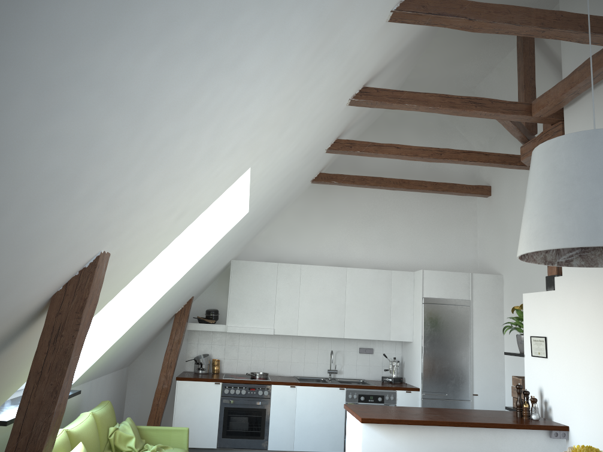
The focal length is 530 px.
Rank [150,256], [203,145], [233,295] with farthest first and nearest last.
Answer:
1. [233,295]
2. [150,256]
3. [203,145]

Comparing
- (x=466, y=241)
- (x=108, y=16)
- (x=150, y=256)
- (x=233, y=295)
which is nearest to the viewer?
(x=108, y=16)

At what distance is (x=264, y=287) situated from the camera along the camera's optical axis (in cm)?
677

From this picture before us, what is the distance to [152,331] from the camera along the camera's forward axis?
6.00m

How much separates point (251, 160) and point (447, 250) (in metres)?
4.94

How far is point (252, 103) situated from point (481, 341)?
5.27 meters

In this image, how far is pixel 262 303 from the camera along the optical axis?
6.73m

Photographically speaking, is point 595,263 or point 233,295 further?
point 233,295

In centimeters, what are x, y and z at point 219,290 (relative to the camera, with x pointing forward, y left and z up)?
(716, 111, -87)

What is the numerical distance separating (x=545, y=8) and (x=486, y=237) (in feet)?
10.4

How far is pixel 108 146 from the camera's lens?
163 cm

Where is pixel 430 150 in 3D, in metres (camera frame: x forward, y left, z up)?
(5.93, -1.44, 0.84)

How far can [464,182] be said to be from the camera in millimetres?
7809

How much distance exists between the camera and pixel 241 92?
2216mm

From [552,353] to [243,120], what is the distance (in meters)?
3.50

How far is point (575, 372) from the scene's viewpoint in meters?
4.19

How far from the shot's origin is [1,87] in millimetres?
1058

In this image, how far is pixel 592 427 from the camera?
395cm

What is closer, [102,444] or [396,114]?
[102,444]

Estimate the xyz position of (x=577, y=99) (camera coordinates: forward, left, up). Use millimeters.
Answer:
(4422, -2297, 1056)

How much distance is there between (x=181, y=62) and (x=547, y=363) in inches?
167

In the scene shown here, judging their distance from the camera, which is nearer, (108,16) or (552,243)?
(108,16)

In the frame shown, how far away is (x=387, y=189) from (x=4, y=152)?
20.9 feet
